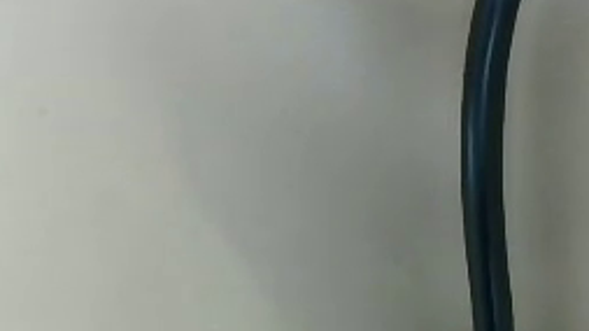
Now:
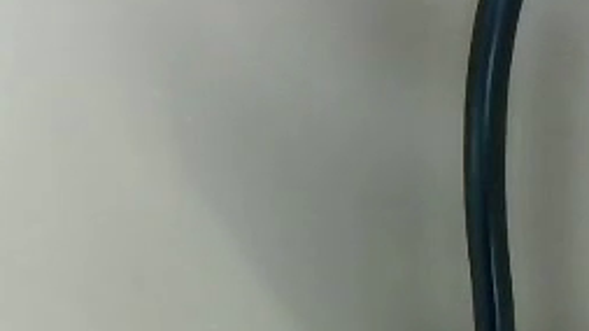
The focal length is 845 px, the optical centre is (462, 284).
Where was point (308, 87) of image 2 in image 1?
[201, 257]
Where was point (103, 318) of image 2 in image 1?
out of view
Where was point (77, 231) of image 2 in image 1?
out of view
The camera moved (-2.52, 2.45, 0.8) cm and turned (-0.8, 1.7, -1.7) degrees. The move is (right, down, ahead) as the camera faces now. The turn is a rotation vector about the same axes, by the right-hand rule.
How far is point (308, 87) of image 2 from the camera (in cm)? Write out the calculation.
In image 1: (201, 257)
Lens distortion: too large to triangulate
Depth ~ 13.7 cm
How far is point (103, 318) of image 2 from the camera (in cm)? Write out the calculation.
In image 1: out of view, so can't triangulate
Depth ~ 15.3 cm
